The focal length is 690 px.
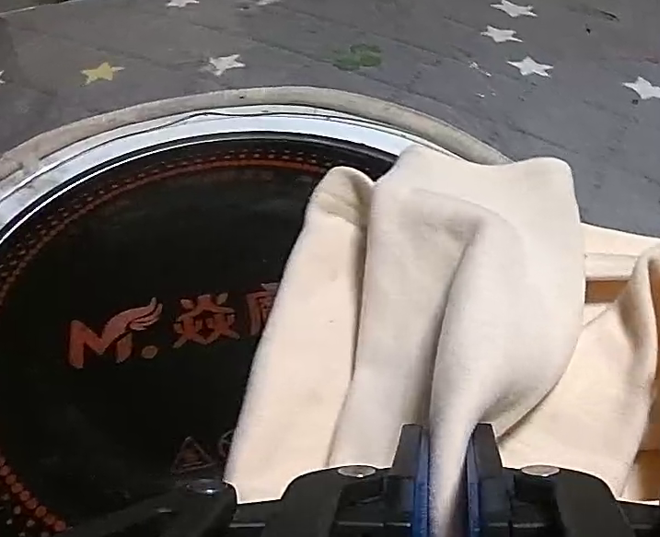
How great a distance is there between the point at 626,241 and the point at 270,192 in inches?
5.99

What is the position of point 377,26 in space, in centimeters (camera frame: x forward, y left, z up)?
(41.7, -2.7, 15.4)

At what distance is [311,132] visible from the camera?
33.2cm

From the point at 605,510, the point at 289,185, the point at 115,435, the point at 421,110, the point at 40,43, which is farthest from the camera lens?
the point at 40,43

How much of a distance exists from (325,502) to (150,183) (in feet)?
0.776

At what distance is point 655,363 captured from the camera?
0.187 m

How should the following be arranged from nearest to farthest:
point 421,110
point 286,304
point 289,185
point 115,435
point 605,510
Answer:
point 605,510
point 115,435
point 286,304
point 289,185
point 421,110

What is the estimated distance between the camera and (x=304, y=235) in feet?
0.845

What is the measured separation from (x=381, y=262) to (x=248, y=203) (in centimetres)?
8.7

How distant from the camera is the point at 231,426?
0.703 feet

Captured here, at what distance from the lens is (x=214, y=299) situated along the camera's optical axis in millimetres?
255

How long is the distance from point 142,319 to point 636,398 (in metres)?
0.172

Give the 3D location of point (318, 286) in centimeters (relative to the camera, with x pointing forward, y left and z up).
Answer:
(24.0, 0.4, -0.6)

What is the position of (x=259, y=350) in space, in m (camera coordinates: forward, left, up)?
(0.224, 0.024, -0.027)

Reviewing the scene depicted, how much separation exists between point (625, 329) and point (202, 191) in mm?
188

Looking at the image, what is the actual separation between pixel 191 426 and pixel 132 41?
0.288 metres

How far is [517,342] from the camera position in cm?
18.7

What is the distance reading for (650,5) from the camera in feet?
1.547

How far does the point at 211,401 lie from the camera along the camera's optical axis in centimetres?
22.1

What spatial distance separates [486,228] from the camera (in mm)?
216

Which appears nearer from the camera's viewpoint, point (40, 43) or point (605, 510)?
point (605, 510)

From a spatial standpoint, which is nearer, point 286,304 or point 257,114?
point 286,304

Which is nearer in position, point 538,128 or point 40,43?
point 538,128
